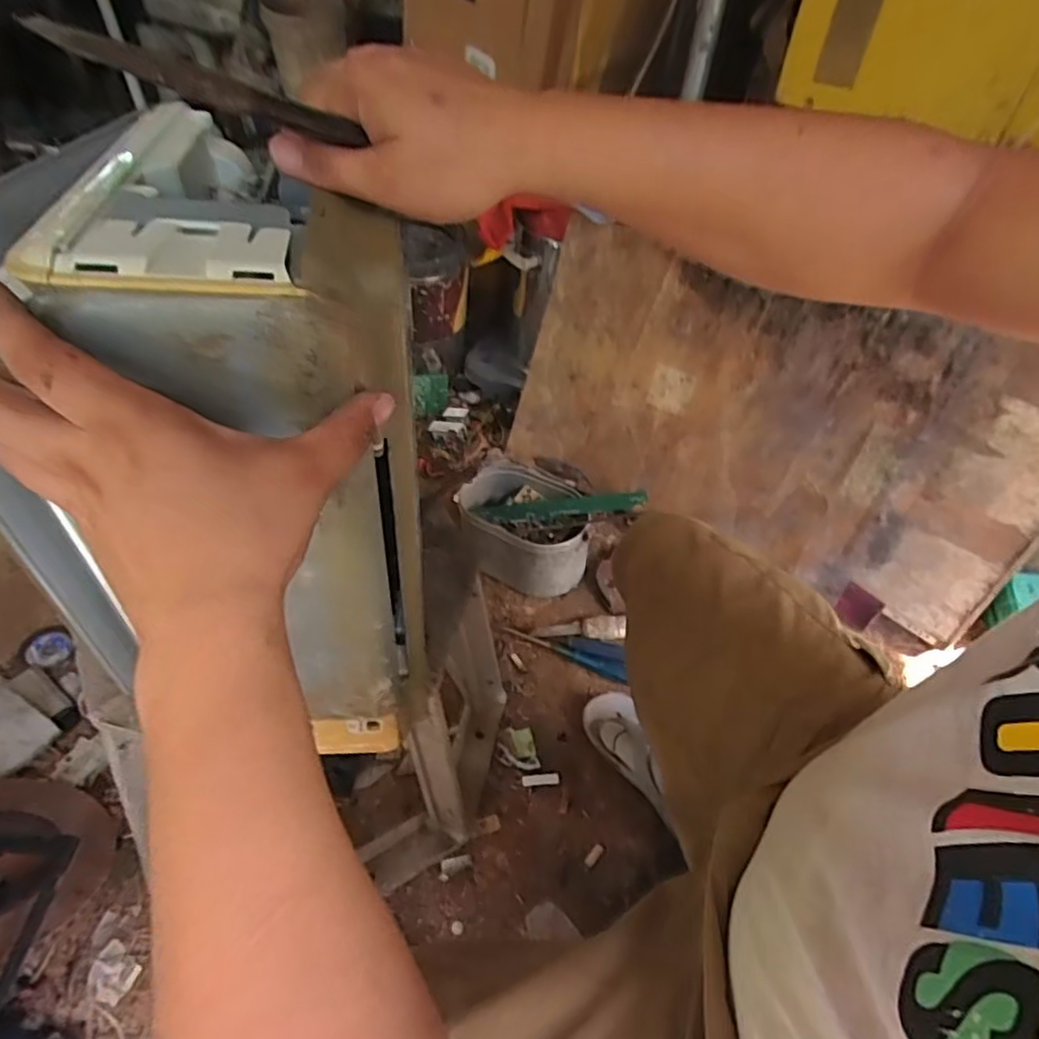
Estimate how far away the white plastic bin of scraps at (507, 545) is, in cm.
108.4
